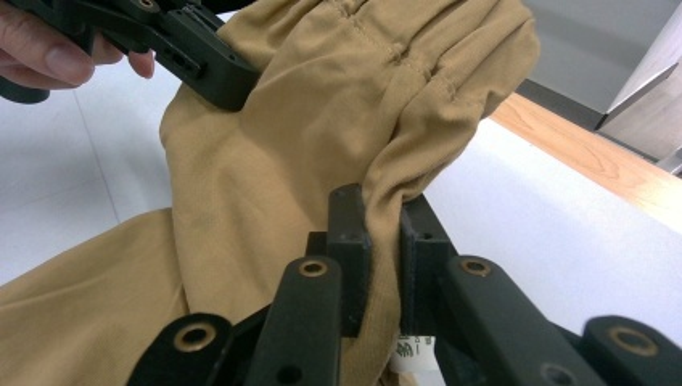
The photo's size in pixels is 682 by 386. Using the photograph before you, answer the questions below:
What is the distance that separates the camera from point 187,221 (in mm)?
128

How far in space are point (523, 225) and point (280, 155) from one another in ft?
0.604

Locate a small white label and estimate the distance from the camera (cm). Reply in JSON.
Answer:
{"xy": [414, 349], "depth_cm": 8.8}

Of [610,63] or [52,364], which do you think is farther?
[610,63]

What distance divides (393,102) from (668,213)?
307mm

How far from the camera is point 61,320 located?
15.1 centimetres

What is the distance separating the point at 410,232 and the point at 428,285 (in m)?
0.013

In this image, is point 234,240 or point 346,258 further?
point 234,240

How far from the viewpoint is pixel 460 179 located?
0.855 ft

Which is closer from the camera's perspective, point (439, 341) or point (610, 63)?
point (439, 341)

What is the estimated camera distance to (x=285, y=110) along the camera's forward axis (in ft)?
0.367

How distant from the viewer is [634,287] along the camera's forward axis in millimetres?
203

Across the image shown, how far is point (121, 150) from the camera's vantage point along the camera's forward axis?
270mm

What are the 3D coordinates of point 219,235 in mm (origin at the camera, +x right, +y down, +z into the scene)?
(-41, 15, 119)

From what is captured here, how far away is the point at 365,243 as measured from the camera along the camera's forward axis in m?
0.076

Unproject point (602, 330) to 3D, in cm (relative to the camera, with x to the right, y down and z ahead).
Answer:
(4.3, 2.3, 5.7)

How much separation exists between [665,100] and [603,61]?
554 mm

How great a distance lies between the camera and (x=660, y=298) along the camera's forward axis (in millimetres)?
199
